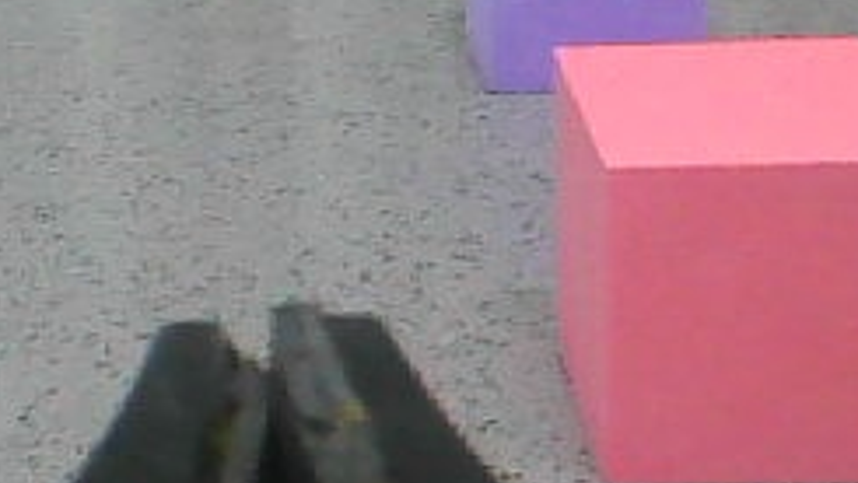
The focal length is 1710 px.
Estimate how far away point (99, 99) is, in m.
0.499
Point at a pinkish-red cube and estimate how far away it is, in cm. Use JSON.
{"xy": [761, 190], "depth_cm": 28.0}
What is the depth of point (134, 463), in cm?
9.7
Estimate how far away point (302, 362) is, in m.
0.113
